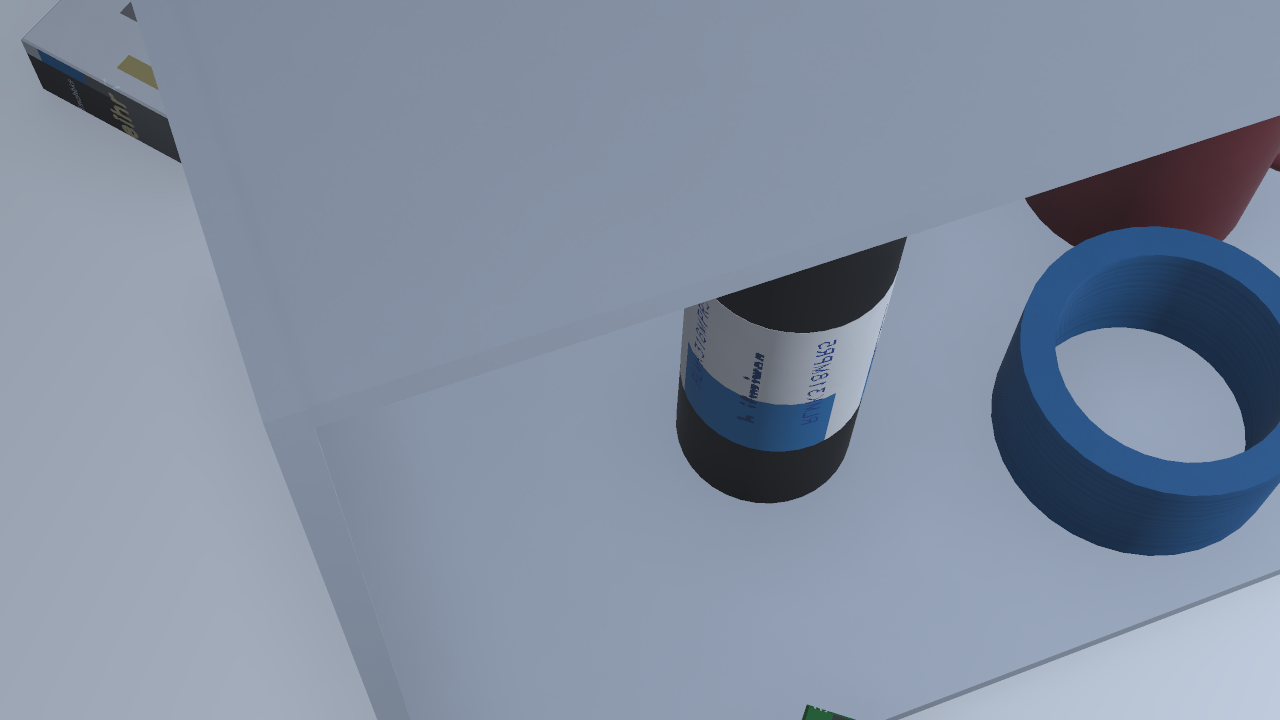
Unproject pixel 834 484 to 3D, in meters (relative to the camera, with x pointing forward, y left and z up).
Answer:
(0.584, -0.065, -0.042)

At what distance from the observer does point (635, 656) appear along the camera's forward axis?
55.3 cm

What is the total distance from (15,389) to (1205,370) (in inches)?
16.35

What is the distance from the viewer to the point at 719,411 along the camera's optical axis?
0.535 m

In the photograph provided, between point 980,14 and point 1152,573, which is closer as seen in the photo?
point 980,14

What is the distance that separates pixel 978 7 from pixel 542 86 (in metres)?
0.073

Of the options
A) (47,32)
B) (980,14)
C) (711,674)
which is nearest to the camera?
(980,14)

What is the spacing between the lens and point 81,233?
2.082 feet

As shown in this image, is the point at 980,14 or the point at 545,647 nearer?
the point at 980,14

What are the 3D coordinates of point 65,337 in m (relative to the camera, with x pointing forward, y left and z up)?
(0.613, 0.203, 0.008)

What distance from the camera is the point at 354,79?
27.6cm

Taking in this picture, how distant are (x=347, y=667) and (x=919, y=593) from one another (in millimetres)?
187

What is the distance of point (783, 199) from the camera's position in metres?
0.267

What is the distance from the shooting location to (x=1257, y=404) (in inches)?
23.02

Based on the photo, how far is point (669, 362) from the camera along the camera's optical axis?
1.986ft

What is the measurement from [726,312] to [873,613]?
133 mm

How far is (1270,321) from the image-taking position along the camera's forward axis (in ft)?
1.856

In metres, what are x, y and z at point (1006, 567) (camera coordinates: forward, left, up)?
(0.570, -0.121, -0.068)

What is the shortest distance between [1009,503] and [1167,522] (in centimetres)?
5.4

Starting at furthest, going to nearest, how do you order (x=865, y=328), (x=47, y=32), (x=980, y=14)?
(x=47, y=32), (x=865, y=328), (x=980, y=14)

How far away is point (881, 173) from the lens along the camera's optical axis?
26.9 cm
